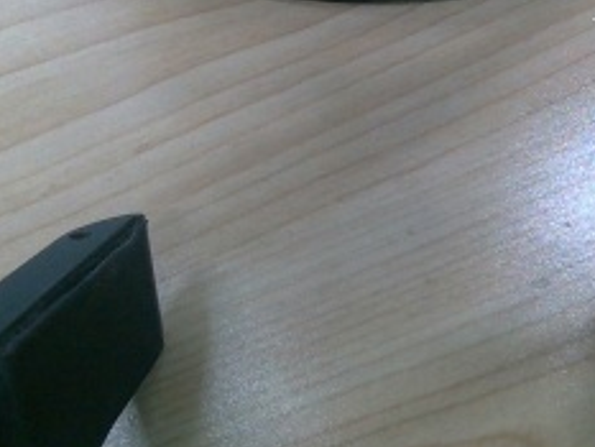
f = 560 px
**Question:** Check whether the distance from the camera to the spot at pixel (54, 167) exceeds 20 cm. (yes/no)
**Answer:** no

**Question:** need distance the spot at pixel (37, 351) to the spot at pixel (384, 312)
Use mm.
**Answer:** 55

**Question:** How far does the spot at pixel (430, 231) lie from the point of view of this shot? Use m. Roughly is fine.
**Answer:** 0.10

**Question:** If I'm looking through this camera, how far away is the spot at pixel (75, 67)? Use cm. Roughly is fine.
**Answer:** 13

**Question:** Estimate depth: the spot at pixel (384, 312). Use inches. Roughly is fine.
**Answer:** 4

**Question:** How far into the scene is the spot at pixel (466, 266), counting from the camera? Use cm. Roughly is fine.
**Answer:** 10

